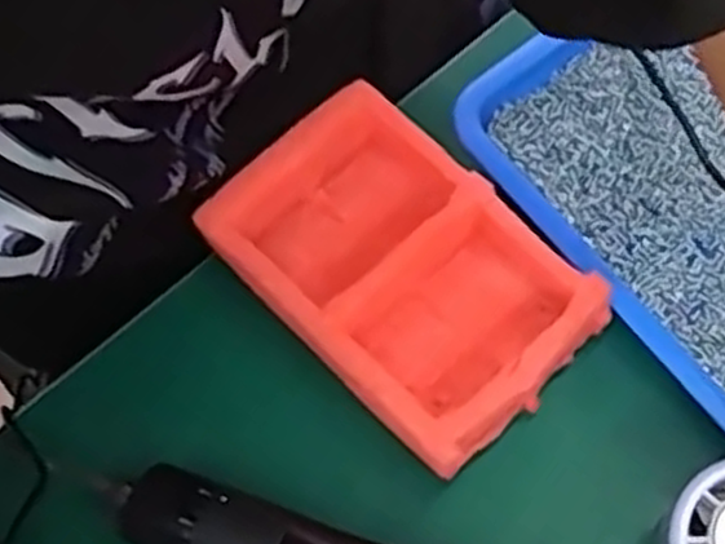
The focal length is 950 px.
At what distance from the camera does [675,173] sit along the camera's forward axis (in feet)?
1.344

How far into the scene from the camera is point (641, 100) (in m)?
0.418

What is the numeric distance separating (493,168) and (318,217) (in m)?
0.079

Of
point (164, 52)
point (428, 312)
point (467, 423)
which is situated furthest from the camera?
point (428, 312)

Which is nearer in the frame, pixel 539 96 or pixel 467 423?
pixel 467 423

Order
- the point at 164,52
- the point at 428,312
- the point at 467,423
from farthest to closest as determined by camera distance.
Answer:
the point at 428,312 > the point at 467,423 > the point at 164,52

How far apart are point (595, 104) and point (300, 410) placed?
187 millimetres

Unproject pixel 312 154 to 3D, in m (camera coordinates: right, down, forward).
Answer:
(-0.018, -0.047, 0.408)

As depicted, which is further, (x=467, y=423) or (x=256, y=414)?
(x=256, y=414)

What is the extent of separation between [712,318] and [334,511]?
7.01 inches

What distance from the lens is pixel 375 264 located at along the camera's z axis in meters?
0.387

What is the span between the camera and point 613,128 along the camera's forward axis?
1.374 ft

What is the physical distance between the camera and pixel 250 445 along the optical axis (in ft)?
1.301

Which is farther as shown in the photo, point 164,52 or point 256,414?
point 256,414

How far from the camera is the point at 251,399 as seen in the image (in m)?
0.405

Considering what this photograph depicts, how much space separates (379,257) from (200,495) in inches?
4.57

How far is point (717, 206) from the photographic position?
40.4cm

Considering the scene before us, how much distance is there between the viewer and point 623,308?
1.216 ft

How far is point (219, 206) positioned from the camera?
0.398m

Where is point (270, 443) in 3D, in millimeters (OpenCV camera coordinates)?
(-36, 72, 397)

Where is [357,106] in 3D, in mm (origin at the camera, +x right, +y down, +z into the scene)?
(0, -67, 408)

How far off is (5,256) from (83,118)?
0.192 feet

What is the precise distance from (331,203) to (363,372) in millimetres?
91
